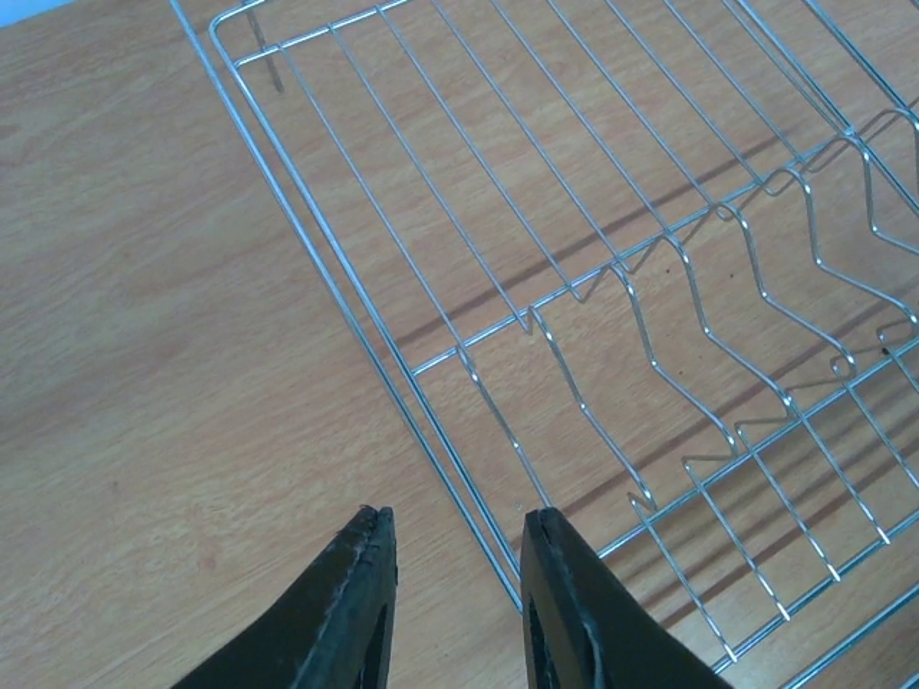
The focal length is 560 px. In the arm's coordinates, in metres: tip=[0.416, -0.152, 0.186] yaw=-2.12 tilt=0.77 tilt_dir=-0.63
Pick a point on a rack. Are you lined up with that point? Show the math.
Rack: at (483, 129)
Spot straight below the gripper: (431, 528)
Offset right in the image ≈ 0.023 m
Offset up in the image ≈ 0.217 m
Image right, in the arm's axes = (cos(yaw), sin(yaw)) = (cos(-2.12), sin(-2.12)) = (-0.522, -0.853)
Image up, in the arm's axes = (-sin(yaw), cos(yaw)) = (0.853, -0.522)
Move = offset right × image right + offset up × image up = 0.023 × (-0.522, -0.853) + 0.217 × (0.853, -0.522) = (0.173, -0.133) m
Target = tip + move = (0.416, -0.152) + (0.173, -0.133) = (0.589, -0.285) m
Length of the move = √(0.173² + (-0.133)²) = 0.218 m
Lined up (within 0.02 m)? 0.218 ≥ 0.02, so no
